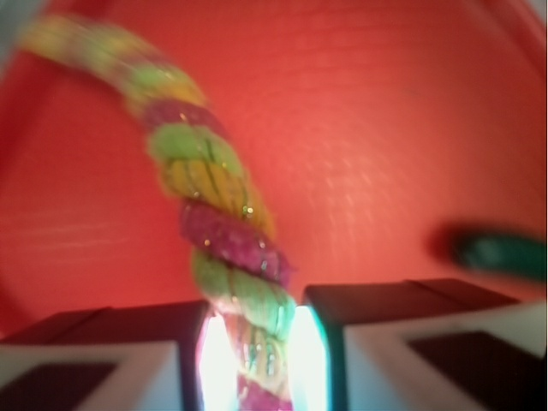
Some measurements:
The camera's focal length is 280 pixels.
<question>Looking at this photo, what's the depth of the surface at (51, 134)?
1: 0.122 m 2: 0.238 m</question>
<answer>1: 0.122 m</answer>
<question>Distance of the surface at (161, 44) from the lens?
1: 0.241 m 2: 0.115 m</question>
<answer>2: 0.115 m</answer>
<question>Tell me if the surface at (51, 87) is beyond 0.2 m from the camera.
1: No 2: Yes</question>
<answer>1: No</answer>
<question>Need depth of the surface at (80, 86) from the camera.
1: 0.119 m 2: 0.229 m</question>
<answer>1: 0.119 m</answer>
